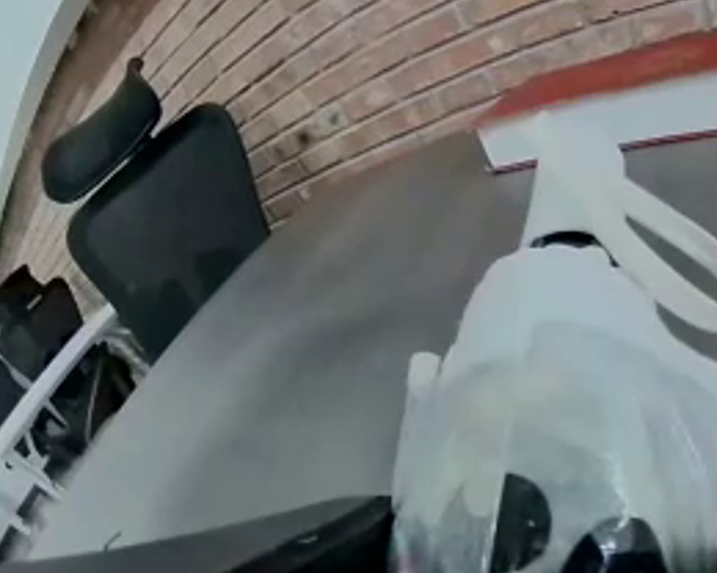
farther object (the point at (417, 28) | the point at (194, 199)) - the point at (194, 199)
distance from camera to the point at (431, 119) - 773 millimetres
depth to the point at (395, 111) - 800 millimetres
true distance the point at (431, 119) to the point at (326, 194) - 241 millimetres
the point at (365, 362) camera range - 268 millimetres
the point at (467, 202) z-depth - 372 millimetres
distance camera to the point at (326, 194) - 771 millimetres
